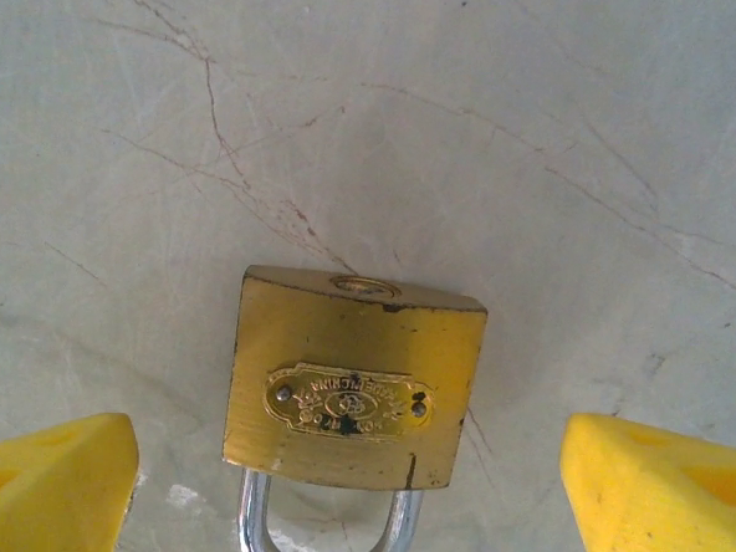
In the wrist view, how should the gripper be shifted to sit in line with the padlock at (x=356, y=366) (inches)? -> 0.1 right, 0.5 up
